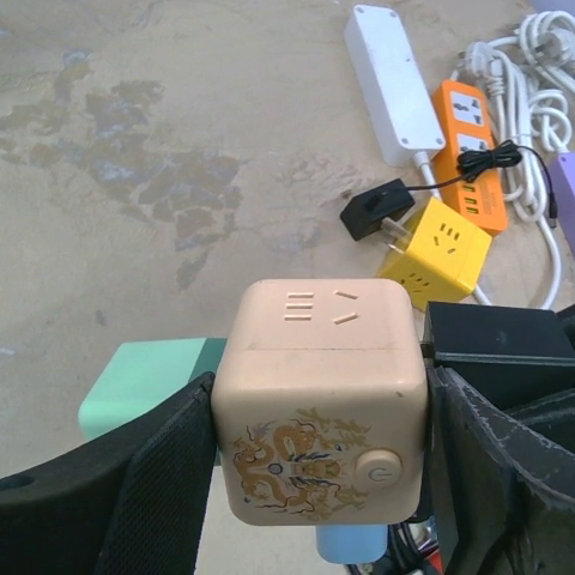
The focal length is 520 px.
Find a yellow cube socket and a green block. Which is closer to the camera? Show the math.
Yellow cube socket: pixel (434, 262), depth: about 36.6 cm
Green block: pixel (151, 368), depth: about 14.6 cm
Compare the depths: 14.6 < 36.6
Closer to the camera: green block
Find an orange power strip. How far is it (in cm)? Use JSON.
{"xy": [472, 198], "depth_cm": 44.4}
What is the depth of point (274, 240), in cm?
39.0
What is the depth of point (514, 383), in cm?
15.1
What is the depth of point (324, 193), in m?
0.424
